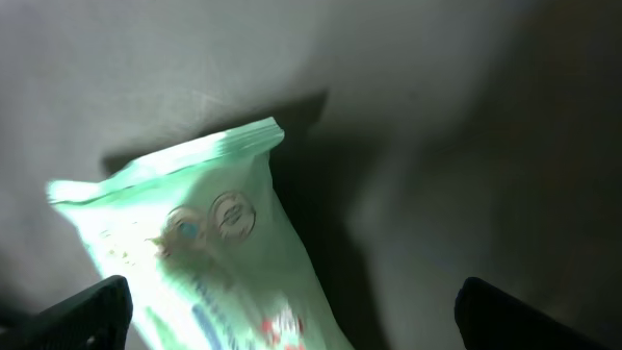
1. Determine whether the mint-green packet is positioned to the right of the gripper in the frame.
nope
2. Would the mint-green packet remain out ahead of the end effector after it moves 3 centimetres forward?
nope
